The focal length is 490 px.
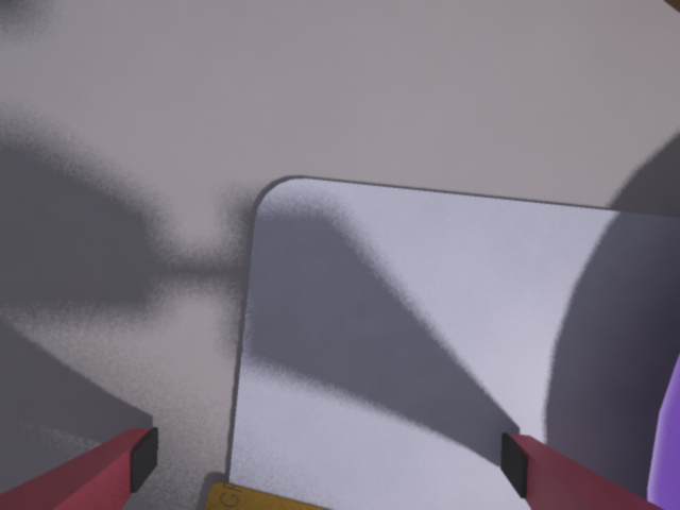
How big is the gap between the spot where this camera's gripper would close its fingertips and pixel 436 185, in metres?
0.08

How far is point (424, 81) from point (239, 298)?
0.08m

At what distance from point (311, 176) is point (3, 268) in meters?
0.09

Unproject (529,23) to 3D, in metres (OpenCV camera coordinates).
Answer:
(0.053, -0.064, 0.137)

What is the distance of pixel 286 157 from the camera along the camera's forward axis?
0.450 ft

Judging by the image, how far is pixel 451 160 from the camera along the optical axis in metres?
0.14

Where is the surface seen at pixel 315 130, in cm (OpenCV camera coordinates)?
(-0.7, -3.5, 13.7)

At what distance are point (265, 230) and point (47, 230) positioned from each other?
6.1cm

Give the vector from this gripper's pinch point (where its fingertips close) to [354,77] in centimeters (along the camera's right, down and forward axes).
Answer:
(0.7, -10.3, 0.1)

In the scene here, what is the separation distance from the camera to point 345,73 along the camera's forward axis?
0.449 ft

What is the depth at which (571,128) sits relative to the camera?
138 mm

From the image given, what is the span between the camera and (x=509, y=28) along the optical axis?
0.449ft

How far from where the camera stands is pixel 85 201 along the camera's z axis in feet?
0.45

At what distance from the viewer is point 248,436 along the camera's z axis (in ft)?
0.45

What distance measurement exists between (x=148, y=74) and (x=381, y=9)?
2.64 inches

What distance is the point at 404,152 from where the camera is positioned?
0.14 metres

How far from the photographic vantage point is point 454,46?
0.14 m

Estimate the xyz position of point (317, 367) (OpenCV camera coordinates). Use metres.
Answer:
(-0.006, 0.031, 0.136)

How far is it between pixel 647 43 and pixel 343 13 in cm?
8.5

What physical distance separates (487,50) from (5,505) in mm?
151
